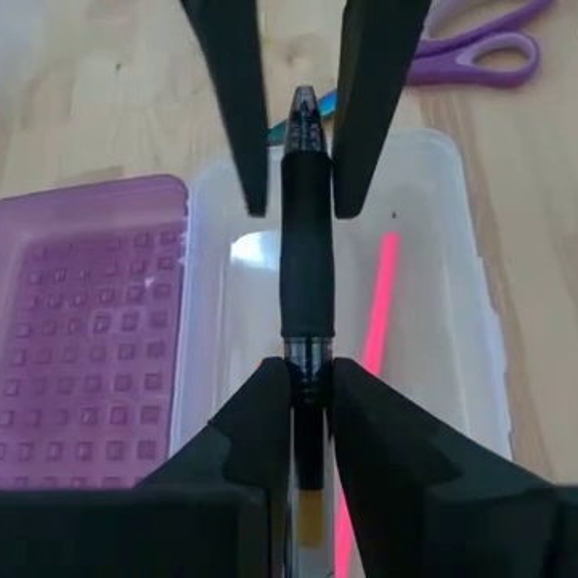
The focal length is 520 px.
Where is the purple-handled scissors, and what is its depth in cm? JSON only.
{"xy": [443, 65], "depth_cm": 29.8}
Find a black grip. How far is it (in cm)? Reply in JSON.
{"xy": [309, 256], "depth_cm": 10.1}
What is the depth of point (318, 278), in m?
0.101
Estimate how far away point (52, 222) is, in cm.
31.4
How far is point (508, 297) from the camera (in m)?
0.241
